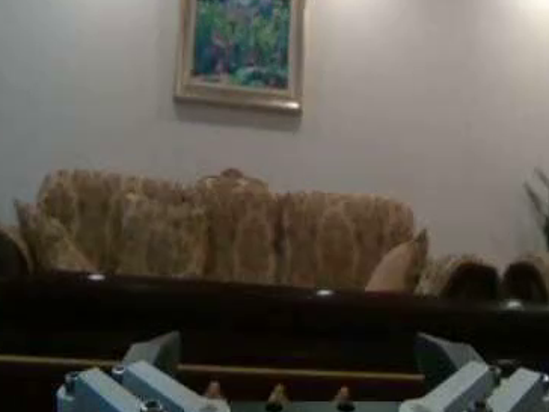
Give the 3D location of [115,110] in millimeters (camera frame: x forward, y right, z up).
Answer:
(2881, -952, 427)

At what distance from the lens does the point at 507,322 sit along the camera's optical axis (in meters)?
0.86

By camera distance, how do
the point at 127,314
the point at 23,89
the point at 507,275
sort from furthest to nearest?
the point at 23,89 → the point at 507,275 → the point at 127,314

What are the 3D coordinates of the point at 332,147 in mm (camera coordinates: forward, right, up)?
(3029, 361, 278)

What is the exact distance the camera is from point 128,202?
2443mm

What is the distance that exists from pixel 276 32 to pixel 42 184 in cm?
152.7

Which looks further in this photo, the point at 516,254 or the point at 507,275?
the point at 516,254

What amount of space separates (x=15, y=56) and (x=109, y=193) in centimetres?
96.2

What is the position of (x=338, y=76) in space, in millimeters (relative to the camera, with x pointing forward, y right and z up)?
(3084, 407, 623)

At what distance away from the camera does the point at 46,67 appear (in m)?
2.85

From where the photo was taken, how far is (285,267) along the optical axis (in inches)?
101.80

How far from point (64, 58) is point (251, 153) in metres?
1.20

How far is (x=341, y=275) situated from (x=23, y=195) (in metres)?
1.81

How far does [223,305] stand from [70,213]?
191.5 cm

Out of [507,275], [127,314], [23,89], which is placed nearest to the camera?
[127,314]

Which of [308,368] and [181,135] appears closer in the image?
[308,368]

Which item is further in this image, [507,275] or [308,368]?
[507,275]

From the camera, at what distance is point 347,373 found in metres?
0.85

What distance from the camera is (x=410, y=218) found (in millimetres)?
2720

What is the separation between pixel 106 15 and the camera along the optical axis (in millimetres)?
2935

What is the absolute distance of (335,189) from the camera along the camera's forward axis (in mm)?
2999

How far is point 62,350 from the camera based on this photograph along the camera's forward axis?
31.68 inches

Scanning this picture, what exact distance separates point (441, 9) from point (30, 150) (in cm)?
267.1
